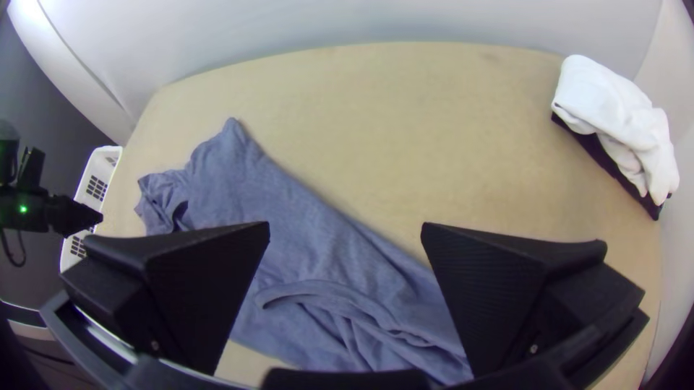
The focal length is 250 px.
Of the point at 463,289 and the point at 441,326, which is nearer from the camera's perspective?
the point at 463,289

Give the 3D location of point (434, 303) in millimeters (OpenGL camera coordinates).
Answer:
(83, -133, -202)

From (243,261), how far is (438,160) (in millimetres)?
252

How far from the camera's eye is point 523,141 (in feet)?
0.872

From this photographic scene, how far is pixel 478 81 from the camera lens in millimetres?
328

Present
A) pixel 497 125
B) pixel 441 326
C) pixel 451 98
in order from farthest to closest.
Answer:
pixel 451 98 → pixel 497 125 → pixel 441 326

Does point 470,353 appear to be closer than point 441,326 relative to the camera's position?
Yes

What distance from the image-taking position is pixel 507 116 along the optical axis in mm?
288

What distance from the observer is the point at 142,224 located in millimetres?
345

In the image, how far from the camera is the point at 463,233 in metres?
0.075

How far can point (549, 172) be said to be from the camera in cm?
23.6

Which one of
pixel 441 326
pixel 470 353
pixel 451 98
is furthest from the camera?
pixel 451 98

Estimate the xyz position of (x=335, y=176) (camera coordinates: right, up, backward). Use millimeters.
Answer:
(-15, -13, -303)

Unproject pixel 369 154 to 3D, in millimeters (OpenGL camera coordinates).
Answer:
(27, 13, -308)

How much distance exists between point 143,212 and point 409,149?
0.492 meters

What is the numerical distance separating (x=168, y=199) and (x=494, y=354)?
471 mm

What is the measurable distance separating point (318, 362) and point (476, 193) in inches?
9.97

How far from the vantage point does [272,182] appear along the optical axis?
0.305 meters

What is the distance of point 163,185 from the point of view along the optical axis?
1.194 feet

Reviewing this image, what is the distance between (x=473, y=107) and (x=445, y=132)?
0.064 m

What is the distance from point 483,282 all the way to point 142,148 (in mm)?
692

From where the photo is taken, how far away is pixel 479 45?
0.368m

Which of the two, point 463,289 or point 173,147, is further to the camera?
point 173,147
